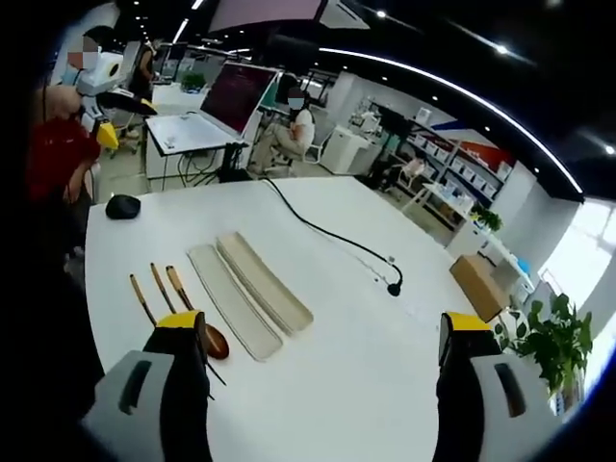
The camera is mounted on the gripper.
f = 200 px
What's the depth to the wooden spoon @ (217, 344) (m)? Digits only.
0.215

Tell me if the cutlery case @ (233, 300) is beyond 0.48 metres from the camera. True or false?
false

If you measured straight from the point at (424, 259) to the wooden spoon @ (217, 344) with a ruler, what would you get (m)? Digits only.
0.746

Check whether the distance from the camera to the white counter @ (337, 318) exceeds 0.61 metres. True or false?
false

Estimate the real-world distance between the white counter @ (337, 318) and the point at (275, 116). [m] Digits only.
2.321

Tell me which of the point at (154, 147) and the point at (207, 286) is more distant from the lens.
point at (154, 147)

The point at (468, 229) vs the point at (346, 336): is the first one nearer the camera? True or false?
false

